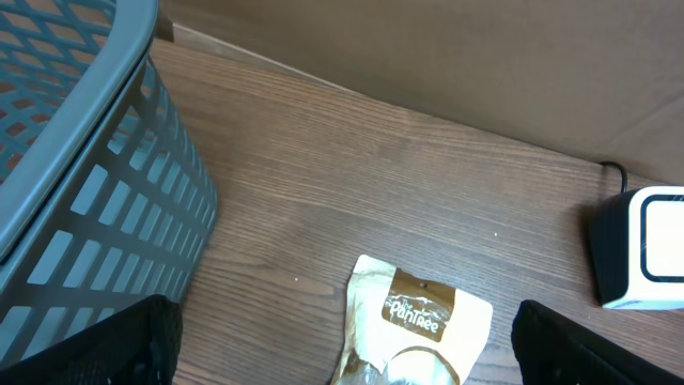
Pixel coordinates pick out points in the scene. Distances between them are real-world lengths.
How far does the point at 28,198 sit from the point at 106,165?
53mm

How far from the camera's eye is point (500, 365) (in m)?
0.365

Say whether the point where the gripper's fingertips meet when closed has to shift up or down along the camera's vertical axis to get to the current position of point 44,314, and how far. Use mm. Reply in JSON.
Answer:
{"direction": "down", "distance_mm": 26}

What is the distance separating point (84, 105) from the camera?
14.6cm

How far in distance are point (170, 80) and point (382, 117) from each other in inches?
11.80

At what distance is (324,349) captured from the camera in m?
0.367

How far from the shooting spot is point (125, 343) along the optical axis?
0.075m

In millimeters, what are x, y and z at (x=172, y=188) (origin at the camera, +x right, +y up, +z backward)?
(-130, 4, -263)

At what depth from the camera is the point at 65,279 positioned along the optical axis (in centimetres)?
18.0

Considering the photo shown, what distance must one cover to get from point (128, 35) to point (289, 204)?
0.280 m

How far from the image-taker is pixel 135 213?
0.223 m

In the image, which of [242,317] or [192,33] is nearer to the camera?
[242,317]

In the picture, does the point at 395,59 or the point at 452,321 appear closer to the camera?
the point at 452,321

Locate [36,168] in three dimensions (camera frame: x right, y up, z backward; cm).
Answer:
(-12.0, 1.0, -13.4)

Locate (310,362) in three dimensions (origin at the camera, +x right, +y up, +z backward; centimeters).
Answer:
(-3.4, -17.6, -36.3)

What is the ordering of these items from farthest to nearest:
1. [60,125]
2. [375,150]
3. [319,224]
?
[375,150] → [319,224] → [60,125]

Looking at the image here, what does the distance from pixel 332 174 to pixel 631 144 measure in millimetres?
354

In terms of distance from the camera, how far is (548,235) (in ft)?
1.363

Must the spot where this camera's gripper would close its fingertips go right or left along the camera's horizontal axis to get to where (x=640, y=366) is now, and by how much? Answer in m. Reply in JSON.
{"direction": "right", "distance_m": 0.054}

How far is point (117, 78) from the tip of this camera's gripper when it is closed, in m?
0.143

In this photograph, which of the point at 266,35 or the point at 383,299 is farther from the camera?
the point at 266,35

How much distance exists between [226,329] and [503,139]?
1.360ft

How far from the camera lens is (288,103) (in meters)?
0.474

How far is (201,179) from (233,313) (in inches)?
6.17

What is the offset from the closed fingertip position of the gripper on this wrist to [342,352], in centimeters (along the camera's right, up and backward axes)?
(0.0, -13.5, -27.2)

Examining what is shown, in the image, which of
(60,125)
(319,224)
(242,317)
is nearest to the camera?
(60,125)

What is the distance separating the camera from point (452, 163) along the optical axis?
44.8cm
